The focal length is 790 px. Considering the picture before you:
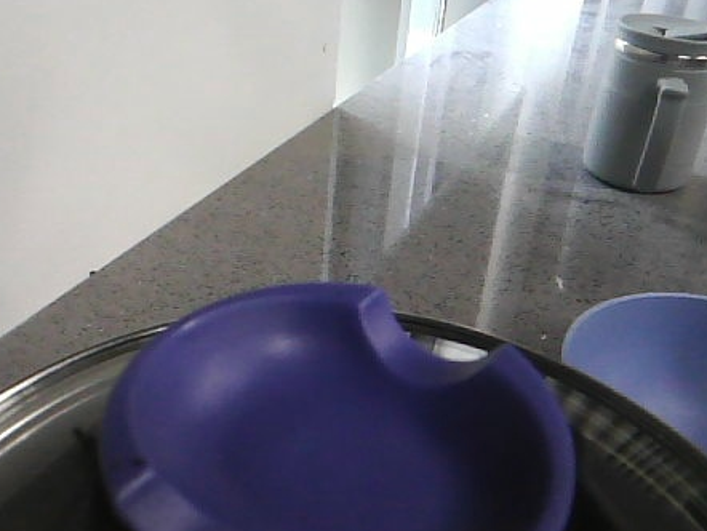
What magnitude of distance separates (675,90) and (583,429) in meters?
0.533

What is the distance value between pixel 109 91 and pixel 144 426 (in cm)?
37.7

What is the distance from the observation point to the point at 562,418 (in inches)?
3.84

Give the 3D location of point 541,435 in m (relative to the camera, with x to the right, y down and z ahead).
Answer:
(0.022, 0.020, 0.095)

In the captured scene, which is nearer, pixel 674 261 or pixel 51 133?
pixel 51 133

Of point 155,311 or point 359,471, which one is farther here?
point 155,311

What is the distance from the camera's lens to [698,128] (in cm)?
61.0

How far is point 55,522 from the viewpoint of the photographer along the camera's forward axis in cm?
9.3

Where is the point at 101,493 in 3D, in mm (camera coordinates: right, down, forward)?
(-33, 30, 104)

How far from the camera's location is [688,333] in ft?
1.282

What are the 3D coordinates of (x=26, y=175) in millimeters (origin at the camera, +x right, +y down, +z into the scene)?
(-165, -46, 395)

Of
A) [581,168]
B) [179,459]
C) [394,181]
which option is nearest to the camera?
[179,459]

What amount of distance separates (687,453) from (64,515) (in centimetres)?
13.2

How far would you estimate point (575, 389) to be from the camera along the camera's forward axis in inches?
7.45

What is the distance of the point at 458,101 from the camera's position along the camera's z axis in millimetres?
782

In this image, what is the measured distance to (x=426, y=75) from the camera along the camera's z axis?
0.839m

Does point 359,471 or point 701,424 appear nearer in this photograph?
point 359,471

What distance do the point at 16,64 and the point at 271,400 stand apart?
12.63 inches

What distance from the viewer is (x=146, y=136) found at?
479mm

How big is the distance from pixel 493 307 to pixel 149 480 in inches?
16.13

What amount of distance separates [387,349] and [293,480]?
23 millimetres

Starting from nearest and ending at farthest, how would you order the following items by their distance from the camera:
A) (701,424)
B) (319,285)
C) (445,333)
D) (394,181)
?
1. (319,285)
2. (445,333)
3. (701,424)
4. (394,181)

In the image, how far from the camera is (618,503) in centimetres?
9.5
